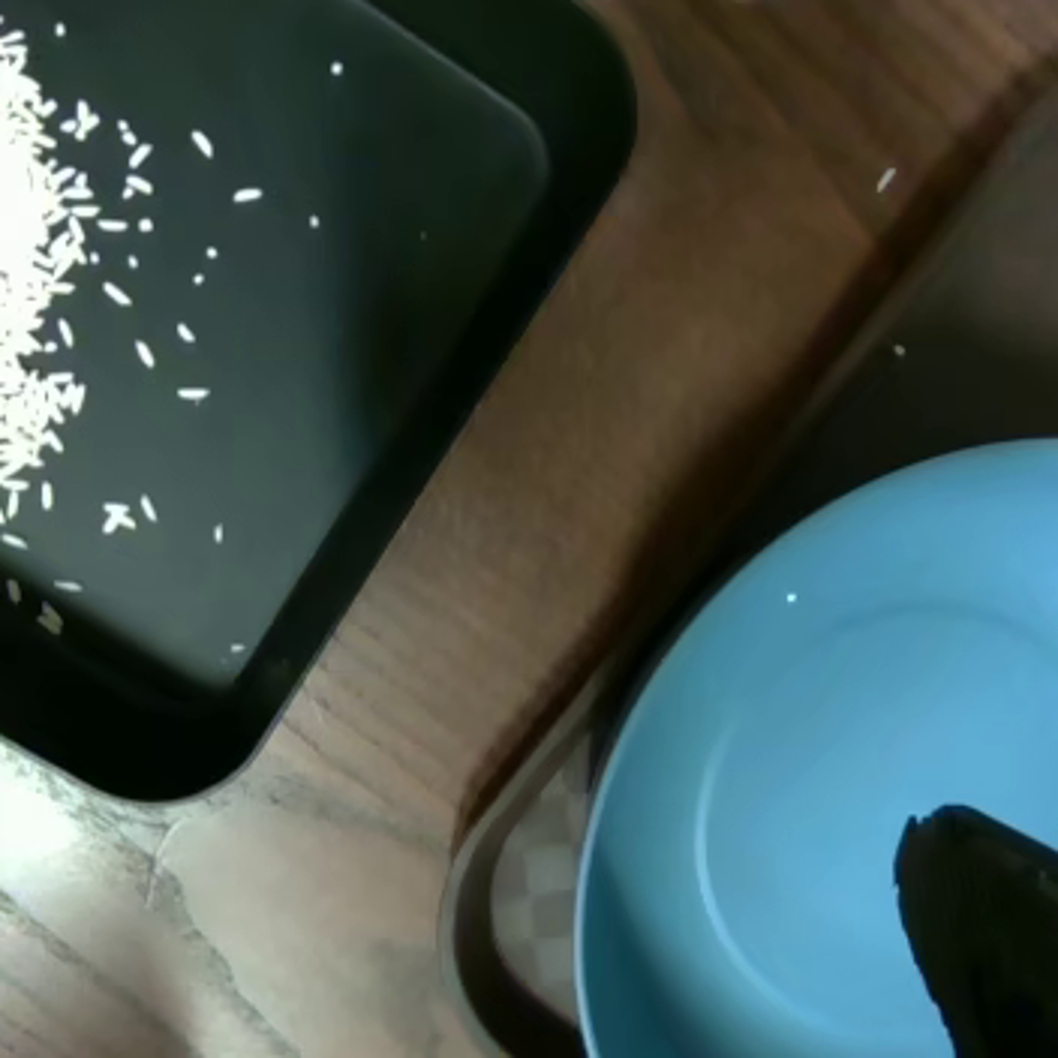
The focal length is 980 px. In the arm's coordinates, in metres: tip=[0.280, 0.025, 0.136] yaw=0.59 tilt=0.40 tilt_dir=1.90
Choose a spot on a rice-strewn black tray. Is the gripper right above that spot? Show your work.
Rice-strewn black tray: pixel (368, 278)
Spot straight below the gripper: (364, 615)
Gap right in the picture ≈ 0.000 m
Gap up in the picture ≈ 0.081 m
Picture right, in the arm's axes = (cos(yaw), sin(yaw)) = (cos(0.59), sin(0.59)) = (0.831, 0.556)
Picture up, in the arm's axes = (-sin(yaw), cos(yaw)) = (-0.556, 0.831)
Move = gap right × picture right + gap up × picture up = 0.000 × (0.831, 0.556) + 0.081 × (-0.556, 0.831) = (-0.045, 0.067) m
Goal = tip + move = (0.280, 0.025) + (-0.045, 0.067) = (0.235, 0.092) m
Distance to move = √((-0.045)² + 0.067²) = 0.081 m
Lined up (within 0.02 m)? 0.081 ≥ 0.02, so no
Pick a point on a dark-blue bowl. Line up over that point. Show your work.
Dark-blue bowl: pixel (969, 728)
Spot straight below the gripper: (364, 615)
Gap right in the picture ≈ 0.157 m
Gap up in the picture ≈ -0.030 m
Picture right, in the arm's axes = (cos(yaw), sin(yaw)) = (cos(0.59), sin(0.59)) = (0.831, 0.556)
Picture up, in the arm's axes = (-sin(yaw), cos(yaw)) = (-0.556, 0.831)
Move = gap right × picture right + gap up × picture up = 0.157 × (0.831, 0.556) + (-0.030) × (-0.556, 0.831) = (0.147, 0.062) m
Goal = tip + move = (0.280, 0.025) + (0.147, 0.062) = (0.427, 0.087) m
Distance to move = √(0.147² + 0.062²) = 0.160 m
Lined up before moving (within 0.02 m)? 0.160 ≥ 0.02, so no
